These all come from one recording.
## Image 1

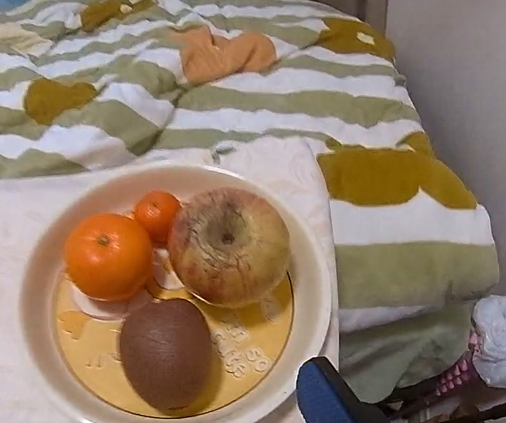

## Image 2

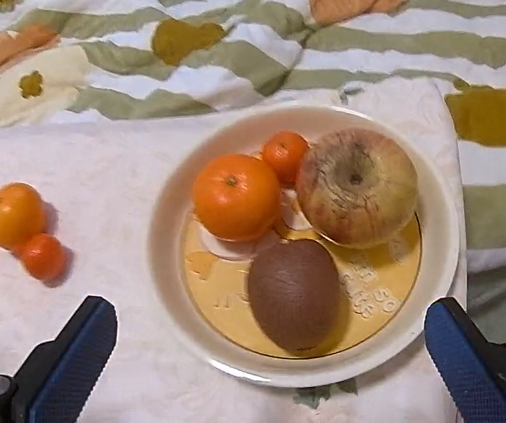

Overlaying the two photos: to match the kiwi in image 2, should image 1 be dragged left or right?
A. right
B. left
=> A
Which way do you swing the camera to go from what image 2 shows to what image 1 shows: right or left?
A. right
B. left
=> A
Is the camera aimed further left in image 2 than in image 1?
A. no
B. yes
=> B
